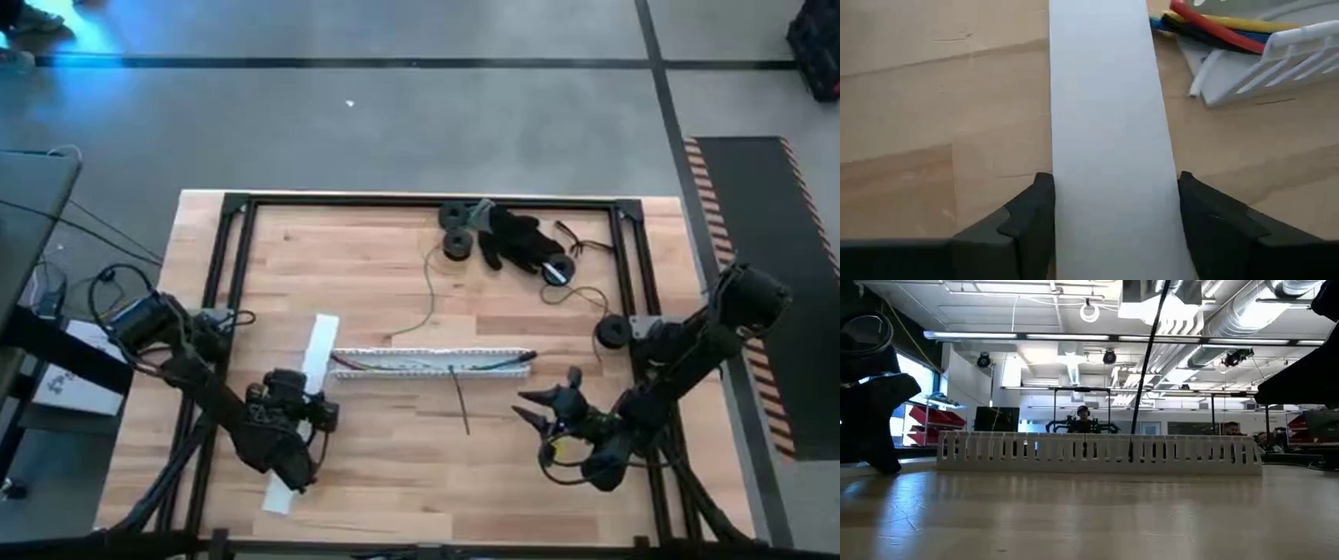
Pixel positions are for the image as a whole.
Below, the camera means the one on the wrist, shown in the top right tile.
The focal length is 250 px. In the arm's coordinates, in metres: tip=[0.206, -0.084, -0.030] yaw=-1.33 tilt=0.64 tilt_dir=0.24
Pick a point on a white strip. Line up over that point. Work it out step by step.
White strip: pixel (1110, 140)
Spot straight below the gripper: (1115, 185)
Offset right in the picture ~ -0.002 m
Offset up in the picture ~ 0.016 m
Picture right, in the arm's axes = (cos(yaw), sin(yaw)) = (cos(-1.33), sin(-1.33)) = (0.238, -0.971)
Picture up, in the arm's axes = (-sin(yaw), cos(yaw)) = (0.971, 0.238)
Move = offset right * picture right + offset up * picture up = -0.002 * (0.238, -0.971) + 0.016 * (0.971, 0.238) = (0.015, 0.006) m
New position = tip + move = (0.206, -0.084) + (0.015, 0.006) = (0.221, -0.078) m
Distance to move = sqrt(0.015**2 + 0.006**2) = 0.016 m
Lined up to begin with (within 0.02 m)? 0.016 < 0.02, so yes
